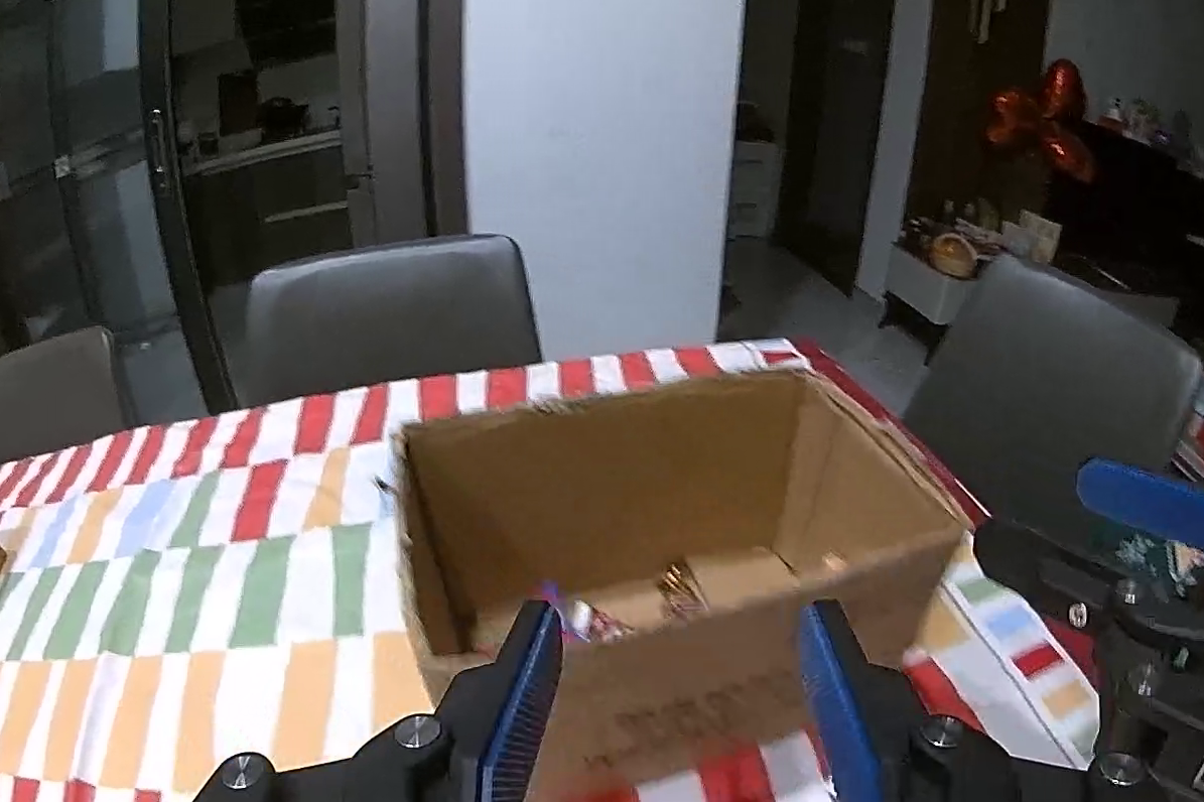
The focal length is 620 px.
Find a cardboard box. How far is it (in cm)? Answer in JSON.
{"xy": [763, 479], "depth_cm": 39.1}
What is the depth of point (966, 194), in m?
2.31
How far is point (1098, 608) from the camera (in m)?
0.10
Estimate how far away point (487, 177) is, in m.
1.18
